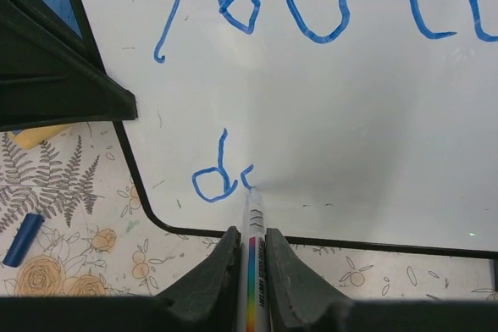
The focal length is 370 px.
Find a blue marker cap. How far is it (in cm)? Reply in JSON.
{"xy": [32, 222], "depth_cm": 28.0}
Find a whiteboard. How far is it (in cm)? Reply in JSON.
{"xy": [409, 101], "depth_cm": 16.9}
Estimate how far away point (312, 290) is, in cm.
8.4
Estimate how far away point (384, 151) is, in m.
0.187
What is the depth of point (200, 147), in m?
0.207
